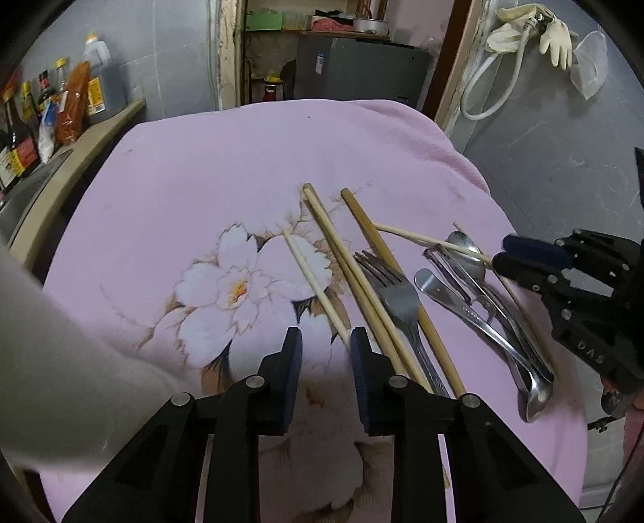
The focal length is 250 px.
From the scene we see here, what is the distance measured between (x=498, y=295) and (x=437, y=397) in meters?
0.13

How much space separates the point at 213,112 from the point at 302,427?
37.1 cm

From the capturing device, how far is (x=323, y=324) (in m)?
0.14

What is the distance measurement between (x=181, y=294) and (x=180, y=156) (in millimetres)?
166

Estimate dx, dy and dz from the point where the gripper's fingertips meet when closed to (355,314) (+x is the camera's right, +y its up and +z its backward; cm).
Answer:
(1.9, 1.0, -1.2)

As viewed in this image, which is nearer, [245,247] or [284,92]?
[245,247]

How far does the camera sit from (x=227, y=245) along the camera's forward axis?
156 mm

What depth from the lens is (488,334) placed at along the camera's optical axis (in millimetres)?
137

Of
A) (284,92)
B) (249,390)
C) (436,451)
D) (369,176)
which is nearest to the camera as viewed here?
(436,451)

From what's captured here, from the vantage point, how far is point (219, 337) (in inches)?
4.80

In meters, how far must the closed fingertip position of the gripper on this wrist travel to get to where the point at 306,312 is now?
0.02

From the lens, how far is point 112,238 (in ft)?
0.48

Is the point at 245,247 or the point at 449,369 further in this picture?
the point at 245,247

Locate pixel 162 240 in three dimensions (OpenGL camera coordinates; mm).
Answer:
(-118, 22, -152)

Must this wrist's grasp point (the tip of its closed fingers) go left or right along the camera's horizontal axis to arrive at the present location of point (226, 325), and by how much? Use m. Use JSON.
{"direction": "left", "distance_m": 0.053}

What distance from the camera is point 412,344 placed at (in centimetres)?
13.3

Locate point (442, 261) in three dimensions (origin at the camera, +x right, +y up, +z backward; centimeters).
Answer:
(9.0, 0.8, -17.1)

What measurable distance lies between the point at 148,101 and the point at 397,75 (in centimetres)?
97.4

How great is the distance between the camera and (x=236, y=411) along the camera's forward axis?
2.47 inches

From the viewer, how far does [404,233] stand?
0.597ft

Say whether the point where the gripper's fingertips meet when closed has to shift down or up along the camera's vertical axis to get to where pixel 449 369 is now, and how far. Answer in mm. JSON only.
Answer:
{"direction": "down", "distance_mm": 24}

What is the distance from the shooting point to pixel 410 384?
74mm

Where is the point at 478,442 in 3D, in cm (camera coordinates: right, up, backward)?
(4.3, -4.7, -4.5)

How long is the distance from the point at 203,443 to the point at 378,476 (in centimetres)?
8.7

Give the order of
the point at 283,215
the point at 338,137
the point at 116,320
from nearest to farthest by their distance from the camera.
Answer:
the point at 116,320, the point at 283,215, the point at 338,137

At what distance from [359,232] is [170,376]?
0.16m

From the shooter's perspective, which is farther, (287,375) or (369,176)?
(369,176)
